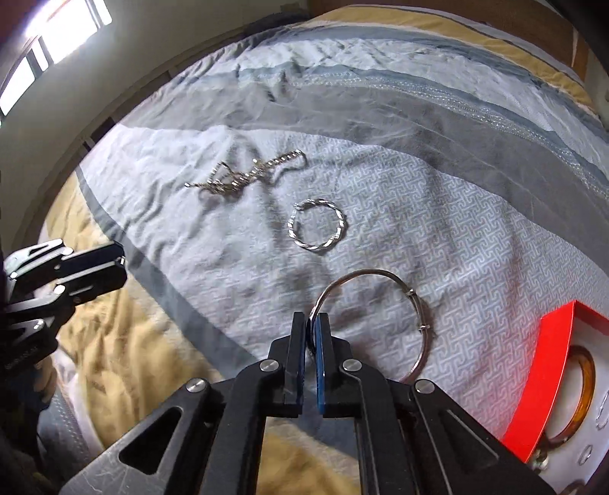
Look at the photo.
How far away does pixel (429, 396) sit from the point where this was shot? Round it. ~6 centimetres.
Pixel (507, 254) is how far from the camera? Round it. ~12 centimetres.
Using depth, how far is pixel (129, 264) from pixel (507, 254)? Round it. ~32 centimetres.
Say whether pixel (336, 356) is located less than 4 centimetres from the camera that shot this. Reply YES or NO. NO.
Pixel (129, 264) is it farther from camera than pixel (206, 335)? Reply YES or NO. YES.
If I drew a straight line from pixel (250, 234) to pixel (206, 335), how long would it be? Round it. ~8 centimetres.
